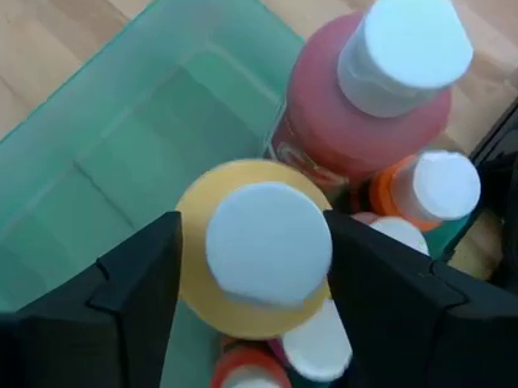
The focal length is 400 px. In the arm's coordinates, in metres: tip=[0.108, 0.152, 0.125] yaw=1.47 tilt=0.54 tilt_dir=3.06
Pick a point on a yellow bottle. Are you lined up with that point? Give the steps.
Yellow bottle: pixel (255, 254)
Where the gripper would land: (261, 231)
Error right in the image: about -0.003 m
Error up in the image: about -0.005 m
Image right, in the arm's axes = (cos(yaw), sin(yaw)) = (cos(1.47), sin(1.47)) = (0.101, 0.995)
Image up, in the arm's axes = (-sin(yaw), cos(yaw)) = (-0.995, 0.101)
Move = error right * image right + error up * image up = -0.003 * (0.101, 0.995) + (-0.005) * (-0.995, 0.101) = (0.005, -0.003) m
New position = tip + move = (0.108, 0.152) + (0.005, -0.003) = (0.113, 0.149) m
Length of the move = sqrt(0.005^2 + (-0.003)^2) = 0.006 m
Lined up (within 0.02 m)? 0.006 < 0.02, so yes
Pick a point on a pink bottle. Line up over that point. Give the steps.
Pink bottle: pixel (373, 81)
Where the gripper would land: (261, 231)
Error right in the image: about 0.027 m
Error up in the image: about 0.036 m
Image right, in the arm's axes = (cos(yaw), sin(yaw)) = (cos(1.47), sin(1.47)) = (0.101, 0.995)
Image up, in the arm's axes = (-sin(yaw), cos(yaw)) = (-0.995, 0.101)
Move = error right * image right + error up * image up = 0.027 * (0.101, 0.995) + 0.036 * (-0.995, 0.101) = (-0.033, 0.031) m
New position = tip + move = (0.108, 0.152) + (-0.033, 0.031) = (0.075, 0.183) m
Length of the move = sqrt((-0.033)^2 + 0.031^2) = 0.045 m
Lined up before the move (within 0.02 m)? 0.045 >= 0.02, so no
